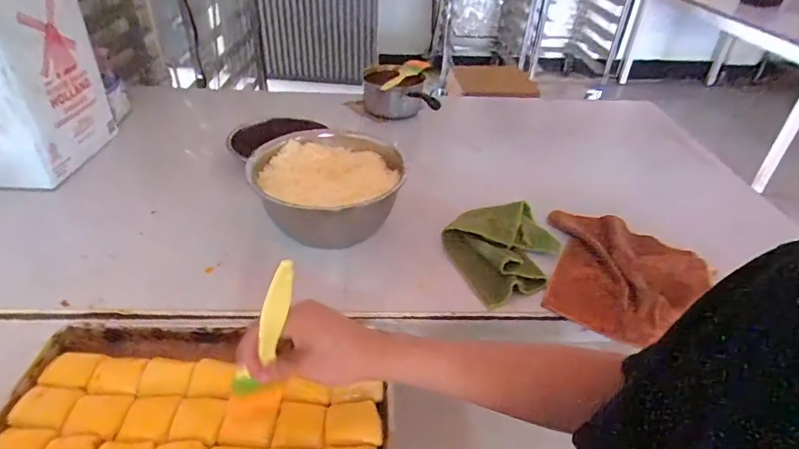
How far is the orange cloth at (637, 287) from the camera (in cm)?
72.4
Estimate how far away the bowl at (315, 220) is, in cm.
79.3
